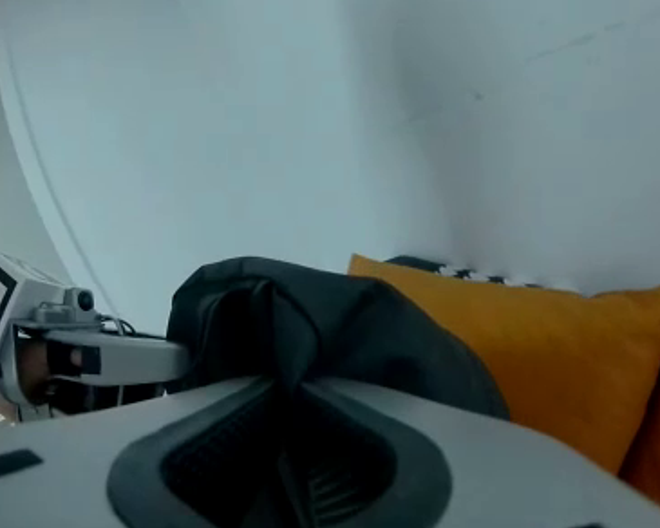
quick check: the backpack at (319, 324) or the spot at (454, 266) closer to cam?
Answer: The backpack at (319, 324).
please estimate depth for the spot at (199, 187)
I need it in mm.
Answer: 1030 millimetres.
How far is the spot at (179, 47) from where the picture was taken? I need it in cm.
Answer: 86.3 centimetres.
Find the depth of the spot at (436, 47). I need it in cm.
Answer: 29.0 centimetres.
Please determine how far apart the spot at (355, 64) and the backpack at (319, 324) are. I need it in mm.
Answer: 499 millimetres.
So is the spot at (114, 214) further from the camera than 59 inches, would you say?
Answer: No.
